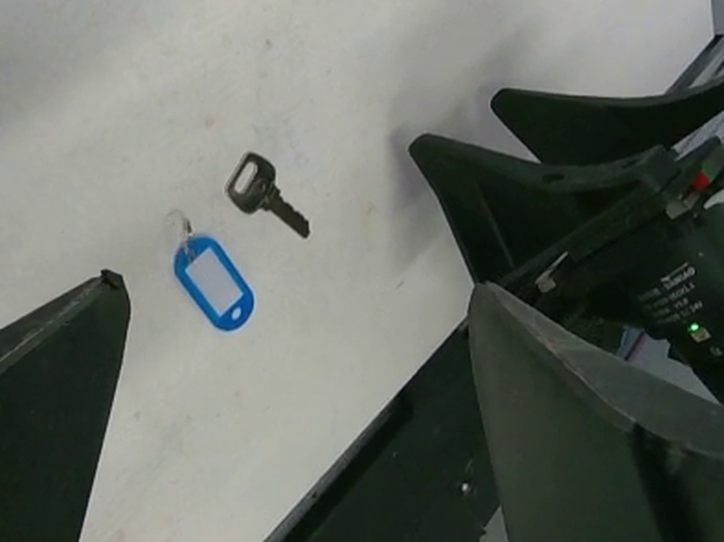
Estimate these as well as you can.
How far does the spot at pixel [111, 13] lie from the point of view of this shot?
~9.7 inches
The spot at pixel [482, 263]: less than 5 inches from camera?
No
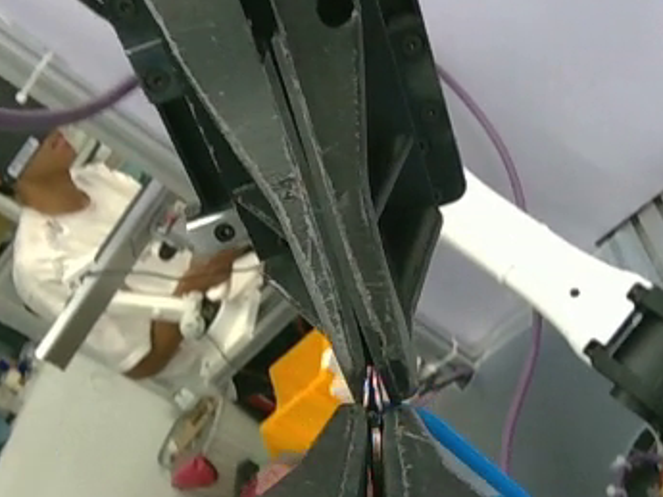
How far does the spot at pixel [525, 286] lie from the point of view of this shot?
~20.4 inches
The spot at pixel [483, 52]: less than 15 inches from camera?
No
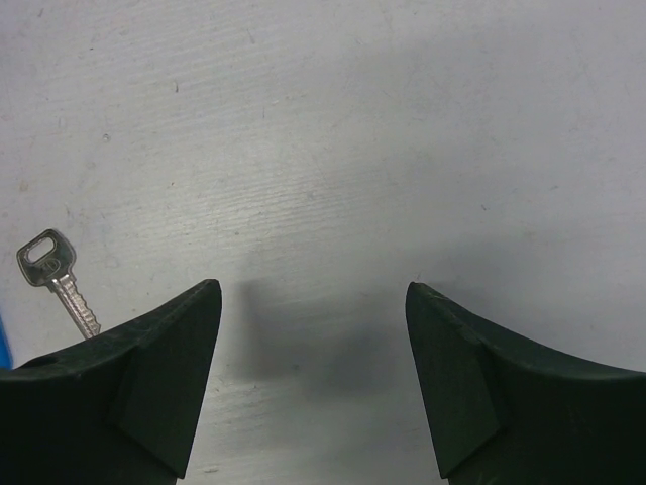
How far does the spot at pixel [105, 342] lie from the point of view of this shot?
~3.4 inches
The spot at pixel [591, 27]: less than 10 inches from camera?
Yes
